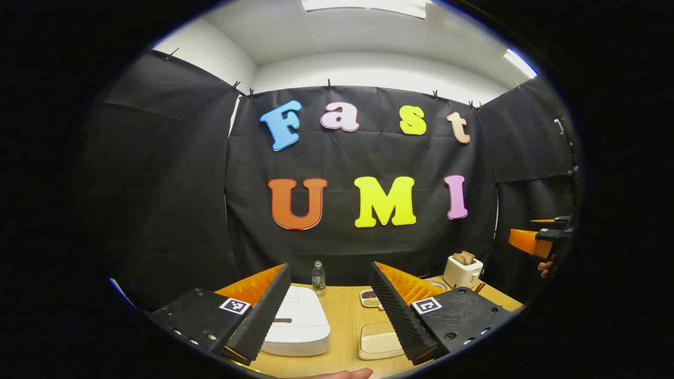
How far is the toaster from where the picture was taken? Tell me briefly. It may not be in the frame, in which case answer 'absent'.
Looking through the camera, the toaster is about 474 millimeters away.
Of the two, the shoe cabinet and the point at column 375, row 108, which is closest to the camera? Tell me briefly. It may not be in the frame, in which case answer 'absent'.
absent
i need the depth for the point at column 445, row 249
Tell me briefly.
The camera is separated from the point at column 445, row 249 by 763 millimeters.
